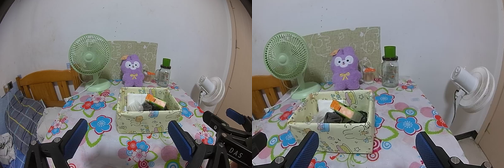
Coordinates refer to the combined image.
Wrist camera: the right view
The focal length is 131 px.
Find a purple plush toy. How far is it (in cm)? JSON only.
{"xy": [345, 71], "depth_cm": 58.8}
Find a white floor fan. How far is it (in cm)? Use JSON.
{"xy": [471, 87], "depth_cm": 55.1}
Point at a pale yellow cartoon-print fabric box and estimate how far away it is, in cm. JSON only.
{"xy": [344, 138], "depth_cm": 26.4}
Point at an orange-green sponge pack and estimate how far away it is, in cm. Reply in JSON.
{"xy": [345, 112], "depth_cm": 30.4}
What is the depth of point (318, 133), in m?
0.260
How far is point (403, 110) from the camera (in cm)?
44.6
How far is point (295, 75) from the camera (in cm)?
51.6
